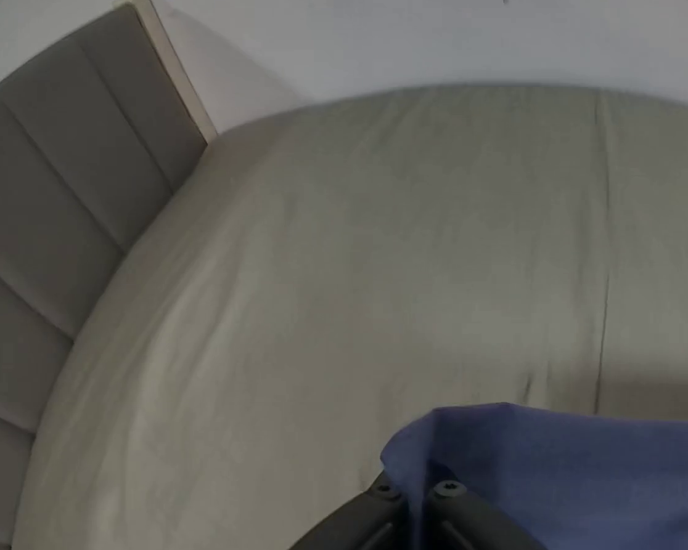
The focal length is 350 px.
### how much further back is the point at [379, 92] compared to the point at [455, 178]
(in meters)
approx. 0.229 m

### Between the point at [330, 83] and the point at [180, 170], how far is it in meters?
approx. 0.330 m

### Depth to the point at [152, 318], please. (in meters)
approx. 0.388 m

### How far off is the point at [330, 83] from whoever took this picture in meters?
approx. 0.608 m

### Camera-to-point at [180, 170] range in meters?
approx. 0.651 m

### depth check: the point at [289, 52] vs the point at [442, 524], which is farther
the point at [289, 52]

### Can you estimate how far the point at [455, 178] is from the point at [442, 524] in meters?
approx. 0.363 m

